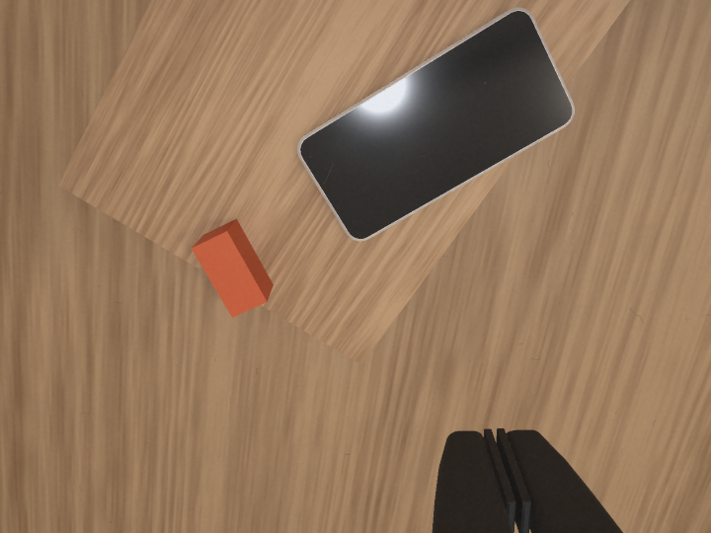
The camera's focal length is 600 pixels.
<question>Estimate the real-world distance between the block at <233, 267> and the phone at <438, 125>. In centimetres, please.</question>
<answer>14.9</answer>
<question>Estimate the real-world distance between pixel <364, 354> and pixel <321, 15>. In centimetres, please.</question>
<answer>21.8</answer>
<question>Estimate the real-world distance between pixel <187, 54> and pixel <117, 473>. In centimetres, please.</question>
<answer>30.4</answer>
